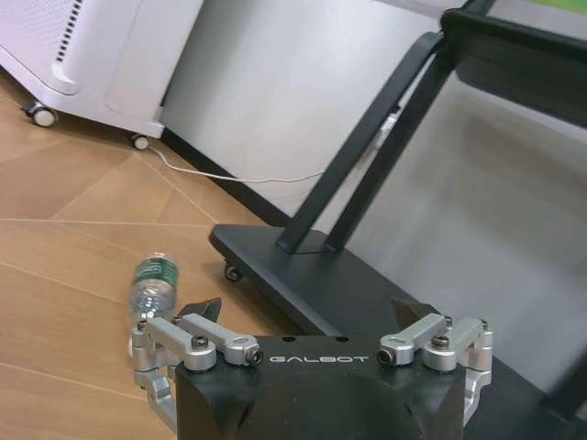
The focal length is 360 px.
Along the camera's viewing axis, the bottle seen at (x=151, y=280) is 45.3 centimetres out.
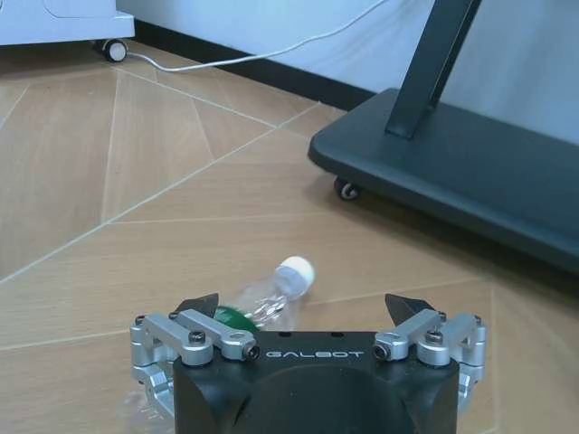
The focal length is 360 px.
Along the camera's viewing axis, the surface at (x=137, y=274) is 32.2 centimetres out.
